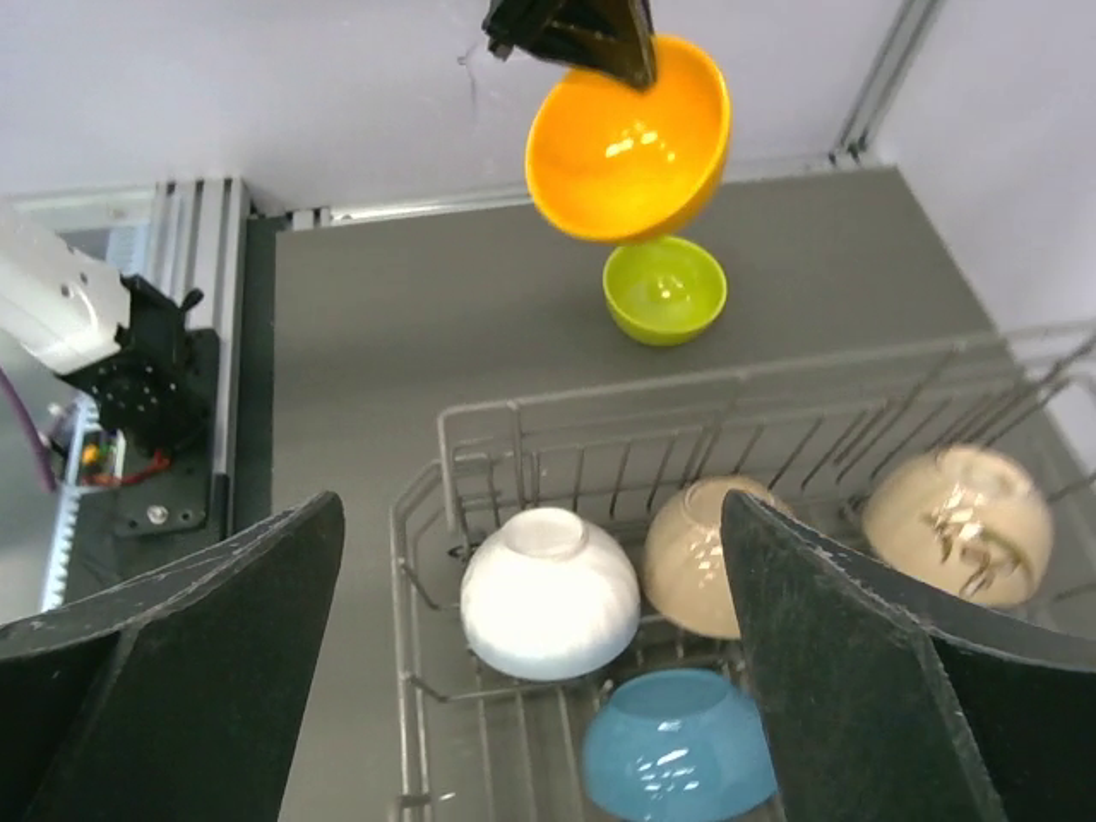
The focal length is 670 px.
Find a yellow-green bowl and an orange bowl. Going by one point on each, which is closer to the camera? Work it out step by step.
Yellow-green bowl: at (663, 283), depth: about 64.0 cm
Orange bowl: at (625, 163), depth: about 39.0 cm
Compare the depths: 39.0 < 64.0
Answer: orange bowl
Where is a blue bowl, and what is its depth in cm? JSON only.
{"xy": [675, 749], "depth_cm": 35.4}
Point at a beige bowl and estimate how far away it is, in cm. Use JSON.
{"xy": [961, 521], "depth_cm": 42.7}
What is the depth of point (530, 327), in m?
0.645
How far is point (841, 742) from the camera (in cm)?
9.2
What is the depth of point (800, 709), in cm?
10.7
